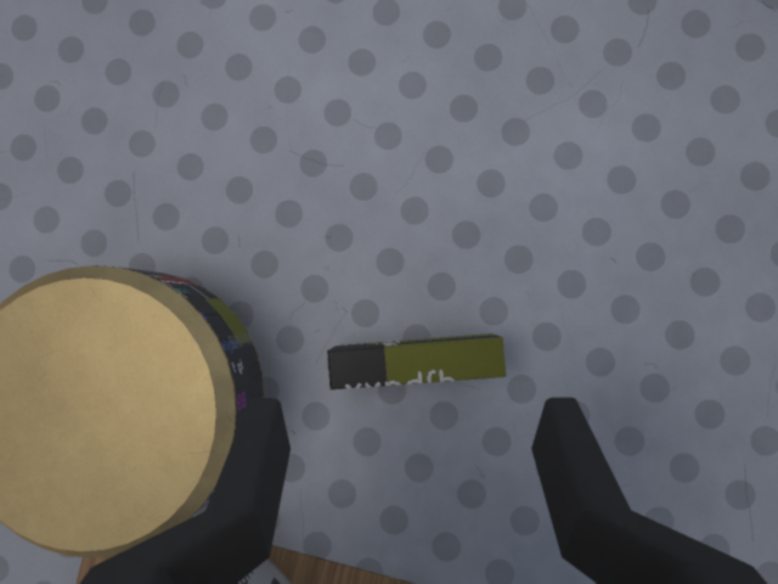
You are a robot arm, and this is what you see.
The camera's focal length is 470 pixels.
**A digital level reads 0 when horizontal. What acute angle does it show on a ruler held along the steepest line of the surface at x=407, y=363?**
approximately 0°

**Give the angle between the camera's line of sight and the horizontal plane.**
approximately 87°

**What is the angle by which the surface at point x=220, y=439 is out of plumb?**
approximately 45°

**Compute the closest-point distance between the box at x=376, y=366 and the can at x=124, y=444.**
approximately 2.6 cm

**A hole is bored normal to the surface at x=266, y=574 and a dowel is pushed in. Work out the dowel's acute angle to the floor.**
approximately 0°

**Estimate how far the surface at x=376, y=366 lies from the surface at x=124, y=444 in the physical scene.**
approximately 7.4 cm

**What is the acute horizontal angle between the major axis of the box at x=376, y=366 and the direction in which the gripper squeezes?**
approximately 4°

